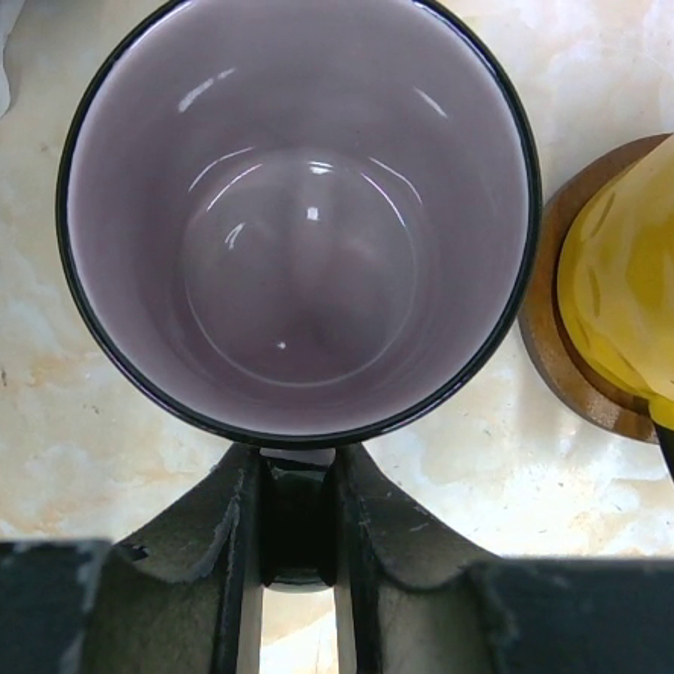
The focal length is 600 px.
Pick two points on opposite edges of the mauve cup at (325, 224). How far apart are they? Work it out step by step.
Physical span ≈ 8.8 cm
Opposite edges: (58, 224), (538, 224)
Apparent span = 538 − 58 = 480 px
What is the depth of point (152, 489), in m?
0.225
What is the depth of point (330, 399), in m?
0.152
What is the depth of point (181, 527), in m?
0.085
